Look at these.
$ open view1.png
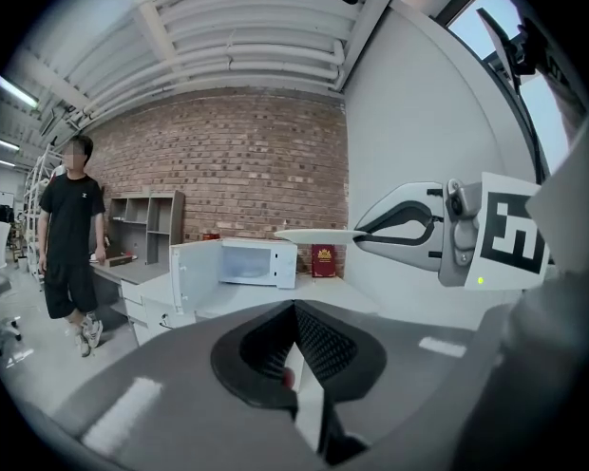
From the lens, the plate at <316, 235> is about 16 centimeters away.
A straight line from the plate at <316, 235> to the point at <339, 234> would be 3 centimeters long.
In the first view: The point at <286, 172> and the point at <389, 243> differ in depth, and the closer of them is the point at <389, 243>.
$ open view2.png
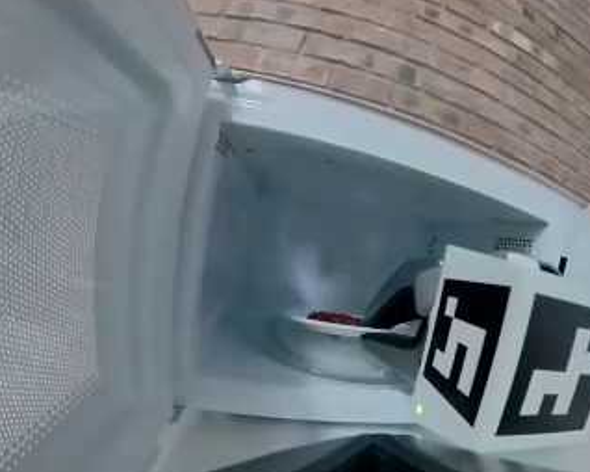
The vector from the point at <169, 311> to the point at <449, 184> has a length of 21 centimeters.
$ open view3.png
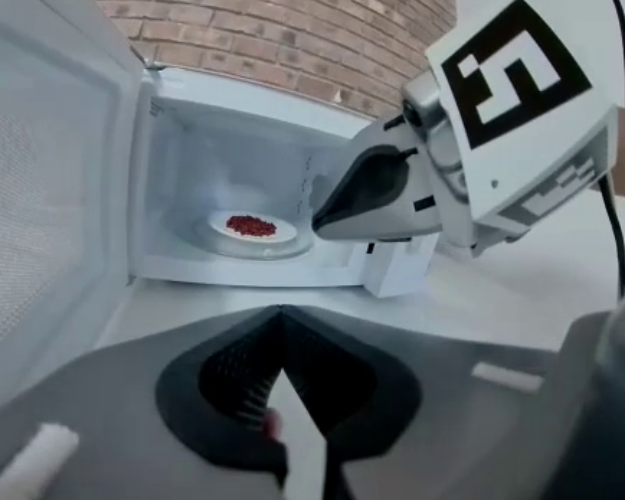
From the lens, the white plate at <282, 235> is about 36 centimeters away.
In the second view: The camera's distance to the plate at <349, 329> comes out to 24 centimeters.
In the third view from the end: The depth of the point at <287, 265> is 76 centimeters.
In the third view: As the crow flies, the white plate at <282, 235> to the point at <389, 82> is 60 centimeters.
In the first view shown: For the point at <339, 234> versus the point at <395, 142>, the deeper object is the point at <395, 142>.
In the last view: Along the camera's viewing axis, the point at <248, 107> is 18 centimeters out.
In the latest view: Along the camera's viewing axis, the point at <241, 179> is 46 centimeters out.
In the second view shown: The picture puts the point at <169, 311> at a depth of 18 centimeters.
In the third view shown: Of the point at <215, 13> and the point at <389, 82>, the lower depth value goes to the point at <215, 13>.
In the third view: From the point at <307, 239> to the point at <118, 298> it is 29 centimeters.
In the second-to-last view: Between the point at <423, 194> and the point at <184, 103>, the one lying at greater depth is the point at <423, 194>.
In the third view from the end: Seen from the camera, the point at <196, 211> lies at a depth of 101 centimeters.
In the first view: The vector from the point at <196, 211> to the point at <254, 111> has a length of 104 centimeters.
